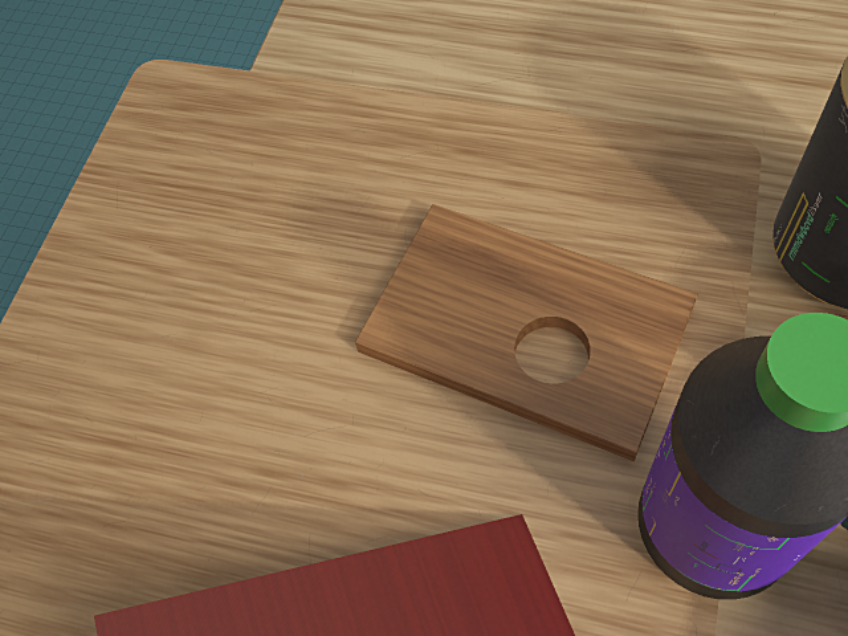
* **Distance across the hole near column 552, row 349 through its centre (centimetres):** 3.3 cm
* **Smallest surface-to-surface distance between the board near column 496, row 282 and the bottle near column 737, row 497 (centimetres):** 0.9 cm
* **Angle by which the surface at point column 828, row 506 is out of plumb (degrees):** 32°
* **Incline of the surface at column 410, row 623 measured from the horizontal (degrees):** 26°
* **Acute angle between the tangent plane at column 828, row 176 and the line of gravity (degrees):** 0°
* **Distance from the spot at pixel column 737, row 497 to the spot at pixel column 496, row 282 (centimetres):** 17.8 cm
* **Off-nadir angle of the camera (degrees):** 30°
